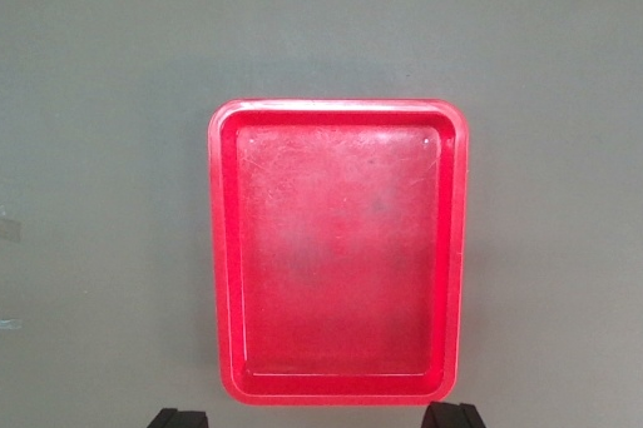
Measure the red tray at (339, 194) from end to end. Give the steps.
Physical size ≈ 32.9 cm
Endpoints: (338, 100), (338, 403)
Size in pixels = 403 − 100 = 303 px
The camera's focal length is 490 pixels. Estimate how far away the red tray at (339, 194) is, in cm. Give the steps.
Distance = focal length × physical size / size in pixels = 490 × 32.9 / 303 = 53.2 cm
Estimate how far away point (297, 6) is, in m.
0.493
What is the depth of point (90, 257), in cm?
54.6
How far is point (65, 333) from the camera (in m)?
0.565
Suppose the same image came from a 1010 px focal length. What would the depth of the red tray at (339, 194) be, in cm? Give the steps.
Distance = focal length × physical size / size in pixels = 1010 × 32.9 / 303 = 109.7 cm
